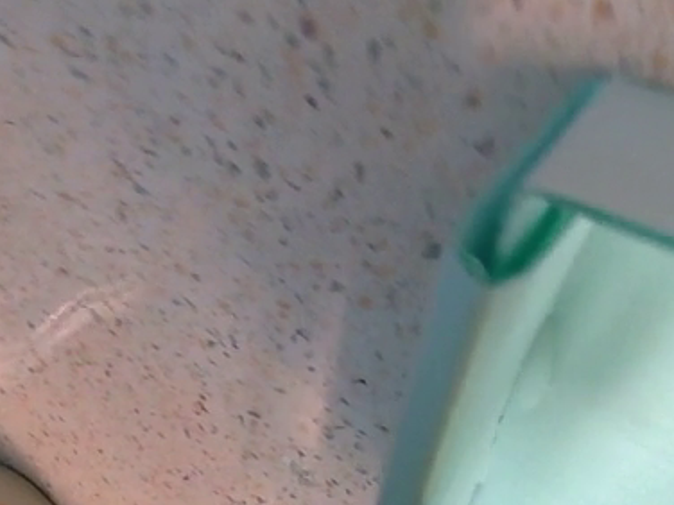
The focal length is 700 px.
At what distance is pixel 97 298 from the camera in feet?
0.60

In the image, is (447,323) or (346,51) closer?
(447,323)

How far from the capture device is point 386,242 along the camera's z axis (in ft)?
0.40

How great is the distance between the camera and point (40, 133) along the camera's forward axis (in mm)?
160

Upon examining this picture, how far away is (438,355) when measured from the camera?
0.07 metres

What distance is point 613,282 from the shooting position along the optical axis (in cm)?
10.3

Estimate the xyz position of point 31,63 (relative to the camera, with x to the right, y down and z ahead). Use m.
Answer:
(-0.066, -0.041, 0.149)

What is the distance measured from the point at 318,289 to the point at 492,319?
0.07 meters

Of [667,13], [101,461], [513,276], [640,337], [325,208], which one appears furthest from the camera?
[101,461]

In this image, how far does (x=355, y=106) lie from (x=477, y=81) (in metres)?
0.02

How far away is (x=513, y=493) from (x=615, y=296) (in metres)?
0.05

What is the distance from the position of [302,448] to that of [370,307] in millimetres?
53

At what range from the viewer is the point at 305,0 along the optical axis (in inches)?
4.23

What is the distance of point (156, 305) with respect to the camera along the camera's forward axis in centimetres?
17.0

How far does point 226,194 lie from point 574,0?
0.239 feet

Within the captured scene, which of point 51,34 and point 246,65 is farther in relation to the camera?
point 51,34

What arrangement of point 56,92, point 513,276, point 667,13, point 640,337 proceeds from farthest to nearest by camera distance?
1. point 56,92
2. point 640,337
3. point 667,13
4. point 513,276

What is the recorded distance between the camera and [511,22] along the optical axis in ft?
0.31

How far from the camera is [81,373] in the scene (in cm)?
21.1

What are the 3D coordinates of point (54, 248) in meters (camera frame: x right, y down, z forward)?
(-0.075, -0.001, 0.182)

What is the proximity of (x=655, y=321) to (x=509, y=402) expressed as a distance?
31mm

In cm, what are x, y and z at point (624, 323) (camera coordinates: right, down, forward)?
(4.3, 1.1, 10.5)

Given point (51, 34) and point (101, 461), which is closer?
point (51, 34)
